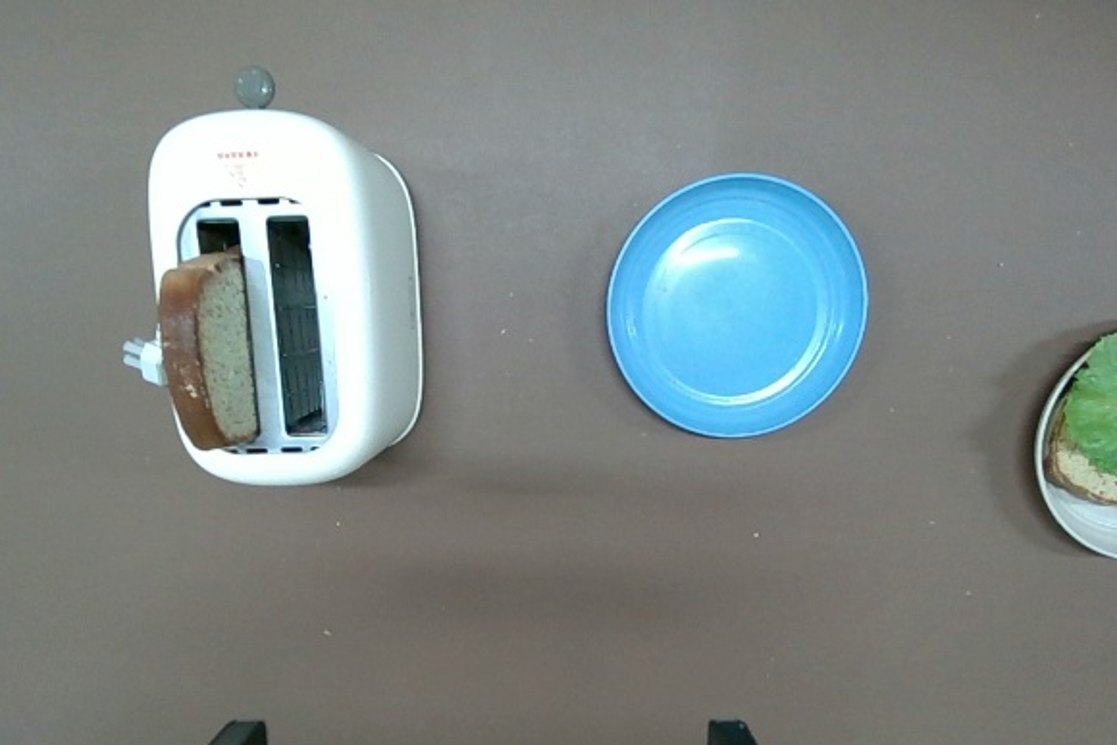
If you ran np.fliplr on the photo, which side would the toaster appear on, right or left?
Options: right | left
right
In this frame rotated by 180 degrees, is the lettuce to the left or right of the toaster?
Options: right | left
left
